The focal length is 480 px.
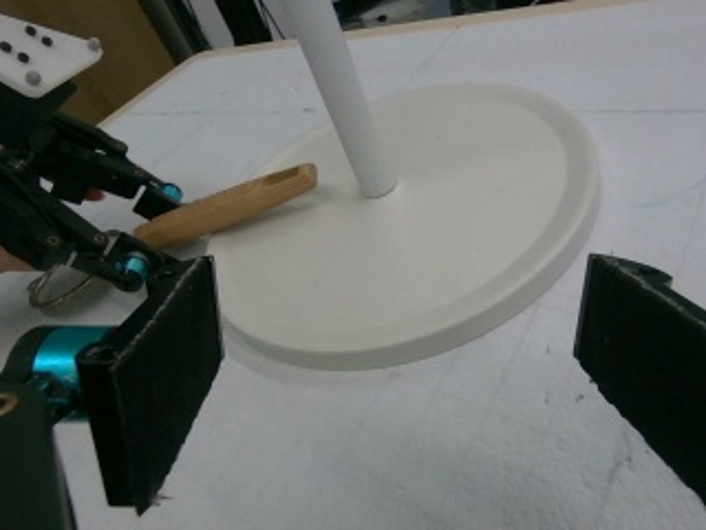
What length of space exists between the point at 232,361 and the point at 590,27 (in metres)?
0.31

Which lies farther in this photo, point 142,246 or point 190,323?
point 142,246

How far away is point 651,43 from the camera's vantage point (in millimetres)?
279

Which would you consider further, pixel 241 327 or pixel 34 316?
pixel 34 316

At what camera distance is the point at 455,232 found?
0.21m

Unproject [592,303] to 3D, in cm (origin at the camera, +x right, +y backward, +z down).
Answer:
(4.9, -9.8, 0.8)

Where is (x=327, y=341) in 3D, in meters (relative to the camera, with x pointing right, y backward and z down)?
(-0.010, -0.190, 0.030)

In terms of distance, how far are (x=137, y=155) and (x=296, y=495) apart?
0.40 meters

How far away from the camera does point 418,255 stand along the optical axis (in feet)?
0.67

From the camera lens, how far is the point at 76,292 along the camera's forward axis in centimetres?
31.2

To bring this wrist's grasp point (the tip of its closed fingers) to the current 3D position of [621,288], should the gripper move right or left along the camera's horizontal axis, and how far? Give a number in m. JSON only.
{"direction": "right", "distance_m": 0.042}

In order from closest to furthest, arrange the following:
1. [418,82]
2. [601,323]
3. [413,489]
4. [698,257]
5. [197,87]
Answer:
[601,323] < [413,489] < [698,257] < [418,82] < [197,87]

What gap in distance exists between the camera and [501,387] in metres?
0.16

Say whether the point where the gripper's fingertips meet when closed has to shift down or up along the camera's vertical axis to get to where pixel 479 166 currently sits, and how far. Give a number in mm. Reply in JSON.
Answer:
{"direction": "up", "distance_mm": 56}

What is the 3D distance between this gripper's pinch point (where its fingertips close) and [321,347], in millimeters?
82

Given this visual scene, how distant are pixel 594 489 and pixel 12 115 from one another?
278 millimetres

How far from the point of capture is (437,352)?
180mm

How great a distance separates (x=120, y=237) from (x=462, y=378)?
0.616 ft

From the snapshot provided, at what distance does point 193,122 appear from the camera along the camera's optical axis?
470 mm

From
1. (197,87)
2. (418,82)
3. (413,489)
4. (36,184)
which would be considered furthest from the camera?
(197,87)

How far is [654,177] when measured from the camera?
0.675 feet

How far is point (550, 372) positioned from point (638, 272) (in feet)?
0.27

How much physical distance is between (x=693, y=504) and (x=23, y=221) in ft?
0.90

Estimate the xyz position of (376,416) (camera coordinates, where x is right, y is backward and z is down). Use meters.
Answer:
(0.008, -0.173, 0.055)

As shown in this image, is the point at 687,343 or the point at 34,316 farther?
the point at 34,316

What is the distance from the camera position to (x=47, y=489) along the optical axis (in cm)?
4.7

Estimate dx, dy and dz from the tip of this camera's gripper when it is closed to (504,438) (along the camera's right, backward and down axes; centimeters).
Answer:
(4.0, -3.9, 4.6)
